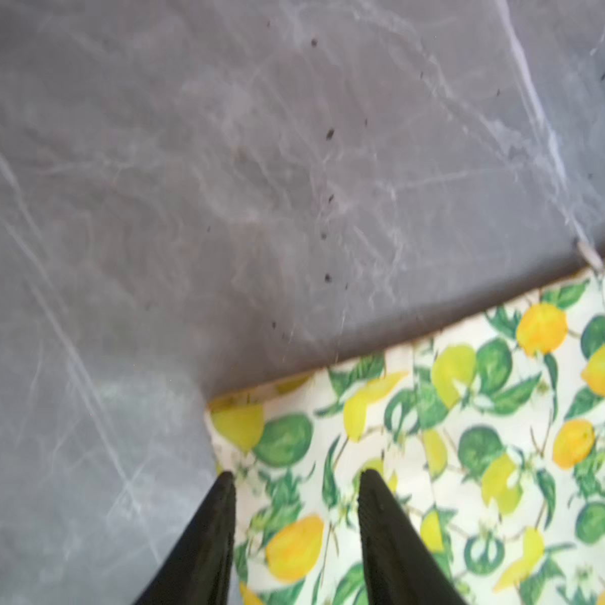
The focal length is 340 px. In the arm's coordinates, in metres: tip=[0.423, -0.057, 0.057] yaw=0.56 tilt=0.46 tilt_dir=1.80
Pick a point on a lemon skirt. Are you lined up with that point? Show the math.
Lemon skirt: pixel (575, 435)
Where the gripper would land: (287, 433)
Error right in the picture ≈ 0.132 m
Error up in the picture ≈ -0.010 m
Picture right, in the arm's axes = (cos(yaw), sin(yaw)) = (cos(0.56), sin(0.56)) = (0.847, 0.531)
Picture up, in the arm's axes = (-sin(yaw), cos(yaw)) = (-0.531, 0.847)
Move = error right × picture right + error up × picture up = 0.132 × (0.847, 0.531) + (-0.010) × (-0.531, 0.847) = (0.117, 0.062) m
New position = tip + move = (0.423, -0.057) + (0.117, 0.062) = (0.540, 0.005) m
Length of the move = √(0.117² + 0.062²) = 0.132 m
Lined up (within 0.02 m)? 0.132 ≥ 0.02, so no
